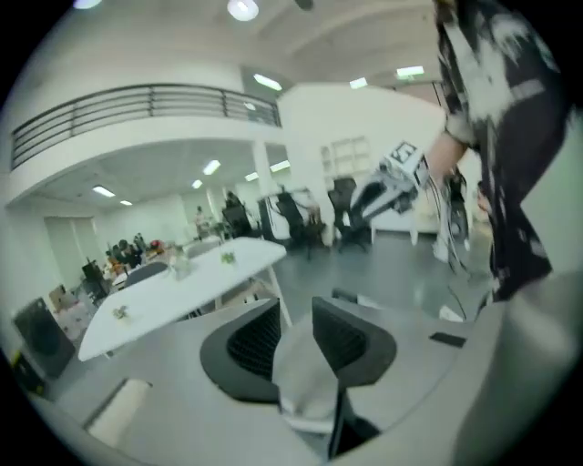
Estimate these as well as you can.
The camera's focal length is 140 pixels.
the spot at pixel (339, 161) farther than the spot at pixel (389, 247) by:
0.63 m
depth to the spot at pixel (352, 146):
2.41 m
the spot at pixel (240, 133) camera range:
2.59 m
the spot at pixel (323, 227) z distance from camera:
2.26 m
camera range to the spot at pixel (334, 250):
2.39 m
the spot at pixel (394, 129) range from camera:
1.81 m
